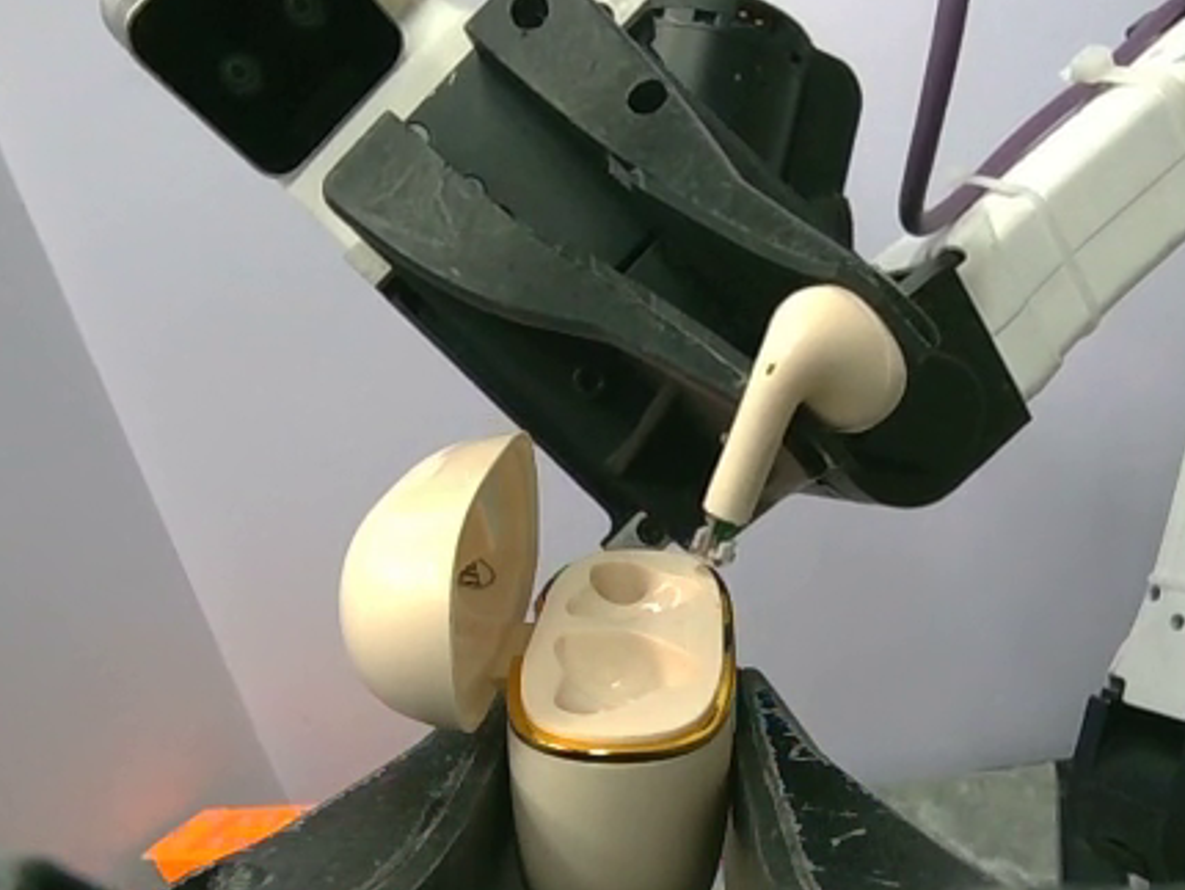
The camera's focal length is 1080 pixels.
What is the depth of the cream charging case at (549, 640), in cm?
11.0
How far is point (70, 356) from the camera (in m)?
0.866
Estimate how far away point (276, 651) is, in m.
0.941
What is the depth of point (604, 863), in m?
0.102
